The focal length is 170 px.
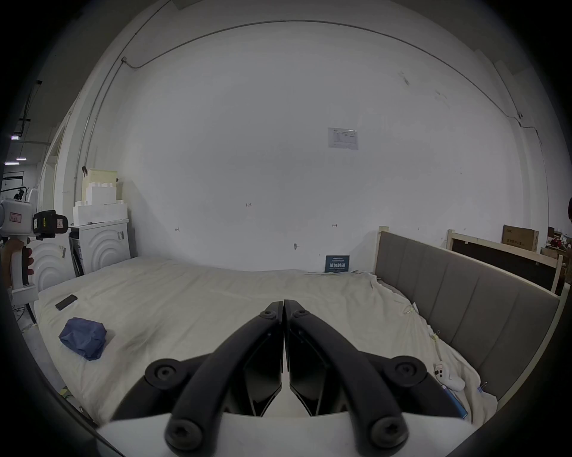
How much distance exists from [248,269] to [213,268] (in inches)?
10.50

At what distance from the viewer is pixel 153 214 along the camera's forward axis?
4.048 feet

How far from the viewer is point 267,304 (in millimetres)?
715

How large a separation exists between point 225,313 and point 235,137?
1164mm

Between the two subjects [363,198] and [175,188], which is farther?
[175,188]

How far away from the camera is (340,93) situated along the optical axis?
3.346ft

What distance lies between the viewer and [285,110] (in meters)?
1.069

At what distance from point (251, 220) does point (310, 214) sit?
0.415m

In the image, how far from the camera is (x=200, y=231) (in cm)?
121.7

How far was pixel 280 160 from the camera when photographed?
1122 millimetres

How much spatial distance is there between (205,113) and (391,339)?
183.0 centimetres

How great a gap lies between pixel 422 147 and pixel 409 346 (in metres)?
1.459

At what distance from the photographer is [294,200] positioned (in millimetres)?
1151

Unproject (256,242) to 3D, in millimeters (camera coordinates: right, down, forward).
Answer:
(-215, 94, 1198)

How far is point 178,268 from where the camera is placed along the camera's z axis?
3.482 feet

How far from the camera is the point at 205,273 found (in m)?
1.025

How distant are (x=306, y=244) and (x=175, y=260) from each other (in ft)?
3.617

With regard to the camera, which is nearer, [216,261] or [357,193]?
[357,193]

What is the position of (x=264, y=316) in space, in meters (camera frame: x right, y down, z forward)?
(-0.012, 0.047, 0.083)

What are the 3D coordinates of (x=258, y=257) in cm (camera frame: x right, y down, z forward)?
(-20.1, 20.8, 120.9)

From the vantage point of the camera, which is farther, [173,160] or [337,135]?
[173,160]
